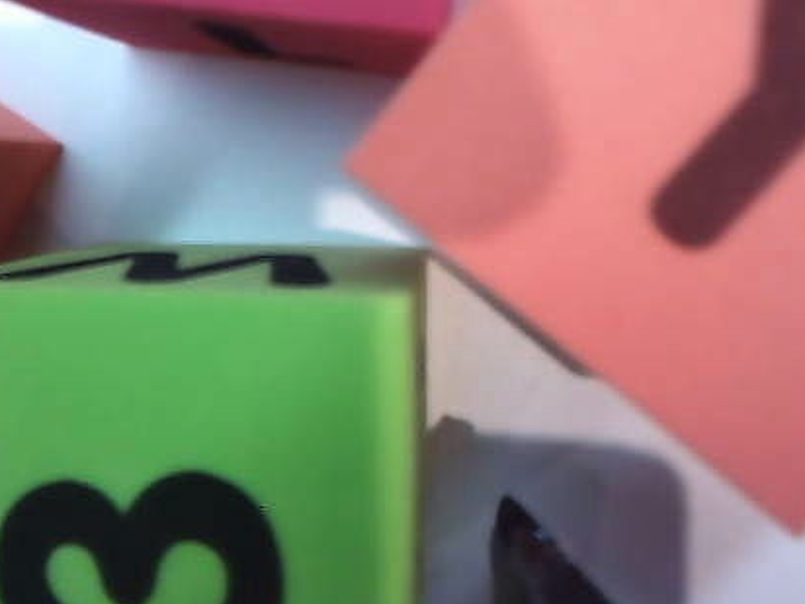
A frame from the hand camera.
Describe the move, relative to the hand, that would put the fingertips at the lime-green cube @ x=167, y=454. 0.1 centimetres to the left; 1.4 centimetres up; 0.3 centimetres back
